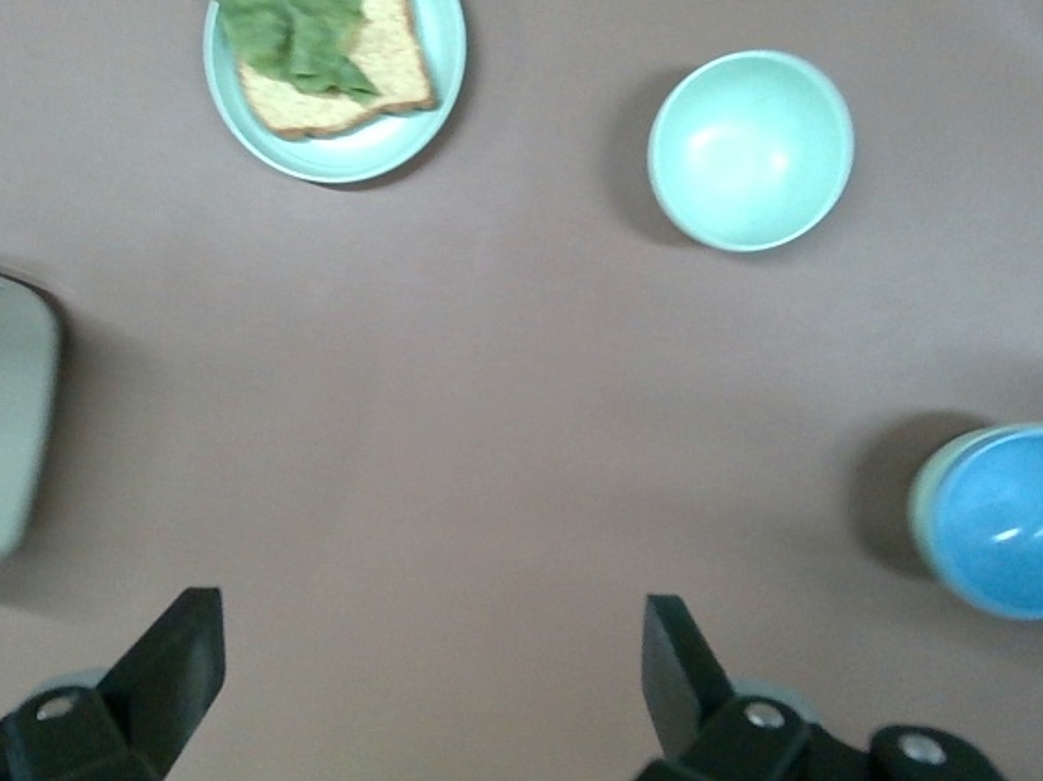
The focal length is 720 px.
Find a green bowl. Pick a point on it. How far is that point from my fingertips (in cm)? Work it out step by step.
Where the fingertips would meet: at (434, 633), depth: about 16.4 cm
Green bowl: at (927, 501), depth: about 50.8 cm
Ahead = object depth - fingertip depth = 50.8 - 16.4 = 34.4 cm
Right of the fingertips: about 33.2 cm
Down from the fingertips: about 3.7 cm
Straight-line distance = sqrt(ahead^2 + right^2 + down^2) = sqrt(34.4^2 + 33.2^2 + 3.7^2) = 48.0 cm
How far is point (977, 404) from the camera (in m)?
0.551
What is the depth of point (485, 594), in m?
0.602
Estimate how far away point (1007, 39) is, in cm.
52.0
